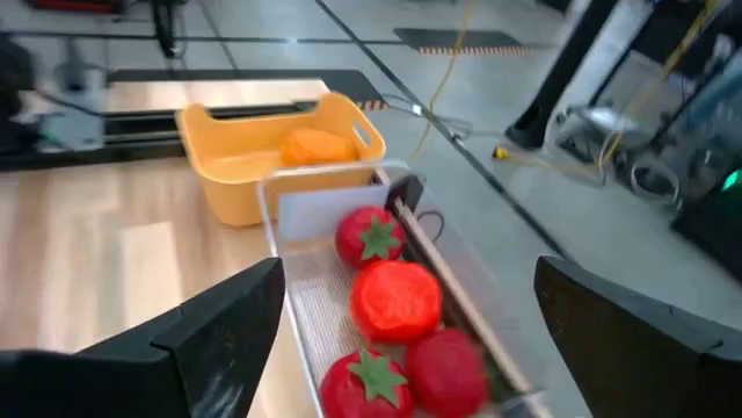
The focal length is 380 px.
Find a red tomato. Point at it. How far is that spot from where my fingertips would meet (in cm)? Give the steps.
Where the fingertips would meet: pixel (411, 275), depth ≈ 10.9 cm
Red tomato: pixel (395, 294), depth ≈ 31.8 cm
Ahead = object depth - fingertip depth = 31.8 - 10.9 = 20.9 cm
Right of the fingertips ≈ 0.7 cm
Down from the fingertips ≈ 5.1 cm
Distance = sqrt(ahead^2 + right^2 + down^2) = sqrt(20.9^2 + 0.7^2 + 5.1^2) = 21.5 cm
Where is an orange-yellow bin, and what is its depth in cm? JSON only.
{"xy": [233, 146], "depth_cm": 47.0}
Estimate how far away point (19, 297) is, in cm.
30.7
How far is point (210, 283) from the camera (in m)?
0.354
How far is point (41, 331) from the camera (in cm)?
29.4
